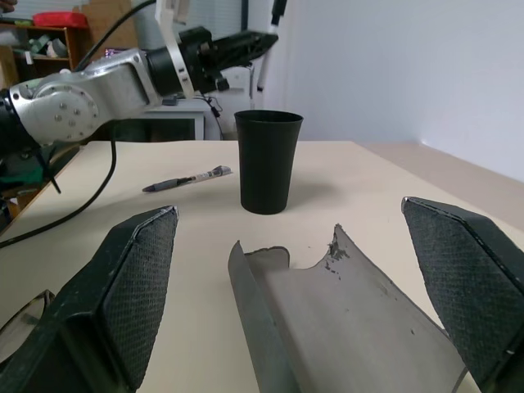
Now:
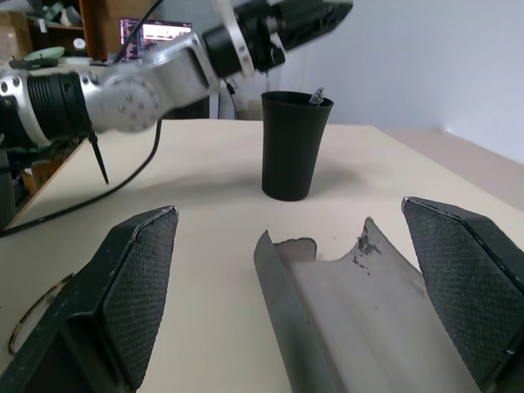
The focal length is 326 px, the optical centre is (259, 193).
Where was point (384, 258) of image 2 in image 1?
[352, 262]
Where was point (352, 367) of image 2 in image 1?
[321, 367]
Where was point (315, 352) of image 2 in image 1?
[280, 351]
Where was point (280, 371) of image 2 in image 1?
[250, 375]
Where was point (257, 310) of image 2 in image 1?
[230, 318]
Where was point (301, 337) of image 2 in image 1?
[267, 339]
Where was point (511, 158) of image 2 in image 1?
[482, 166]
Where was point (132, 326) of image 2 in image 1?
on the gripper
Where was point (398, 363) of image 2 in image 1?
[366, 362]
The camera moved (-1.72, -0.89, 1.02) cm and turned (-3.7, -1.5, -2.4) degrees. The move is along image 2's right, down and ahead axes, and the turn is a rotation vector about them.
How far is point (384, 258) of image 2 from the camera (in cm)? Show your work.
In image 1: (352, 262)
Lens distortion: small
Without the rotation = (352, 262) rotated by (3.7, 1.5, 2.4) degrees = (358, 245)
Disparity in x = 358 - 384 = -26 px
Pixels from centre = 358 - 259 = 99 px
Depth = (focal length × move right - pixels from centre × move ahead) / disparity = (326 × (-1.72) - 99 × 1.02) / (-26) = (-560.72 - 100.98) / (-26) = -661.7 / (-26) = 25.5 cm
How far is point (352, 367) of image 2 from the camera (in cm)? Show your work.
In image 1: (321, 367)
Lens distortion: small
Without the rotation = (321, 367) rotated by (3.7, 1.5, 2.4) degrees = (321, 344)
Disparity in x = 321 - 352 = -31 px
Pixels from centre = 321 - 259 = 62 px
Depth = (focal length × move right - pixels from centre × move ahead) / disparity = (326 × (-1.72) - 62 × 1.02) / (-31) = (-560.72 - 63.24) / (-31) = -623.96 / (-31) = 20.1 cm
